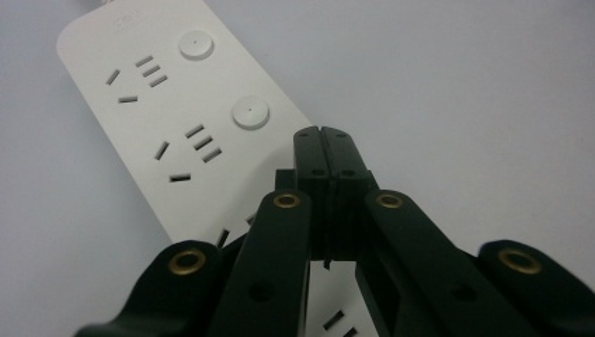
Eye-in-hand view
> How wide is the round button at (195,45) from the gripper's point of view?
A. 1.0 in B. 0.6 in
B
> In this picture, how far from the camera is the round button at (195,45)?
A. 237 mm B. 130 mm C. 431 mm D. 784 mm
B
